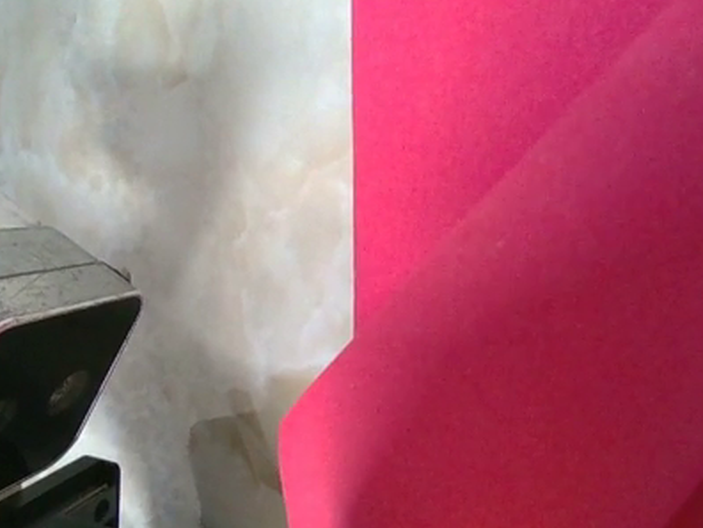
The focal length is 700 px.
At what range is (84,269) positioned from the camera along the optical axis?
12.2 cm

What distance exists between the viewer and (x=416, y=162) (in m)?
0.087

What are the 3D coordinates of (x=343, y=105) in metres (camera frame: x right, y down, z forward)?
(-0.001, -0.024, 0.109)

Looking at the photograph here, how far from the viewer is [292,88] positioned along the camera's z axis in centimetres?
11.9

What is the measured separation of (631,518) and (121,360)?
15.5 centimetres

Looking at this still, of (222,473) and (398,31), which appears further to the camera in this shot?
(222,473)

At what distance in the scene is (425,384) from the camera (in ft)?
0.270

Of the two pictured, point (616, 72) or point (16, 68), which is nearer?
point (616, 72)

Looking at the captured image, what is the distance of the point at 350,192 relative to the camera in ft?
0.364

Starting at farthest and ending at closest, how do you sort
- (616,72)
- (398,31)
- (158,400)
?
(158,400) → (398,31) → (616,72)

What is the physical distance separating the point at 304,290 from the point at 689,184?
0.072m

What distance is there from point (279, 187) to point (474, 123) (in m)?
0.053

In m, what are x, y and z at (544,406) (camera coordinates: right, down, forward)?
(0.020, 0.015, 0.074)

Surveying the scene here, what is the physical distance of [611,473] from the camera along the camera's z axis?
7.1 centimetres

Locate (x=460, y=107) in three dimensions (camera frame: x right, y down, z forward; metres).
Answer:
(0.012, -0.017, 0.080)

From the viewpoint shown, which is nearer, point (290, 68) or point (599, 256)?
point (599, 256)

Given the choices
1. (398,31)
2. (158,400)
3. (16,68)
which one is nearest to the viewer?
(398,31)

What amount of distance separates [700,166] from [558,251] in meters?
0.015

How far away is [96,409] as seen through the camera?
0.219 m

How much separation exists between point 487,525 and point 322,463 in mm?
27

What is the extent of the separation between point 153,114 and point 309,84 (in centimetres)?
5.8

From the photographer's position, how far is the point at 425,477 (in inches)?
3.31

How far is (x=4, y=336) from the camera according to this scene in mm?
98
